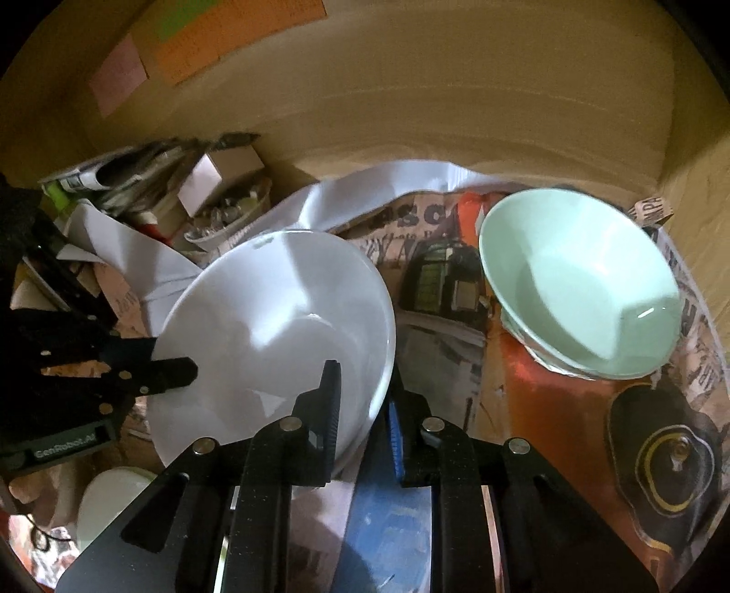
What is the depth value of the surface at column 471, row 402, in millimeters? The surface at column 471, row 402 sits about 136 mm away.
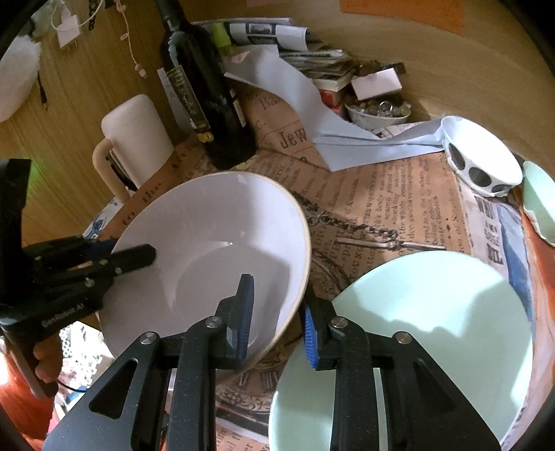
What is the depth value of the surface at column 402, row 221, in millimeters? The surface at column 402, row 221 sits about 170 mm away.
